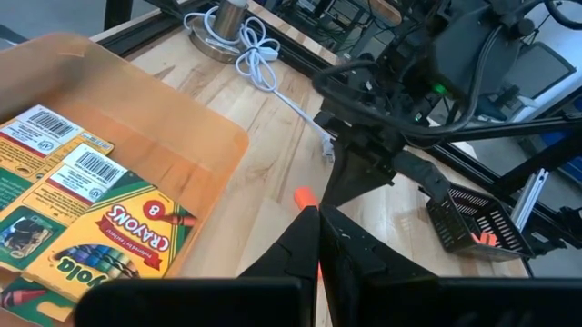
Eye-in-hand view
**Report the depth value at the spot at (103, 257). (Unit: centimeters) Format: JSON**
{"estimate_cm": 20.0}

**Report the depth value at the spot at (174, 247). (Unit: centimeters) Format: JSON**
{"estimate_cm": 23.5}

**Report the depth value at the spot at (425, 239). (Unit: centimeters) Format: JSON**
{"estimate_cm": 43.4}

**Report the depth value at the spot at (220, 148). (Unit: centimeters) Format: JSON**
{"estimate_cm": 29.7}

**Report the depth value at the spot at (54, 110). (Unit: centimeters) Format: JSON**
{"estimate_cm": 27.1}

**Report the depth value at the spot at (329, 21). (Unit: centimeters) Format: JSON**
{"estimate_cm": 306.0}

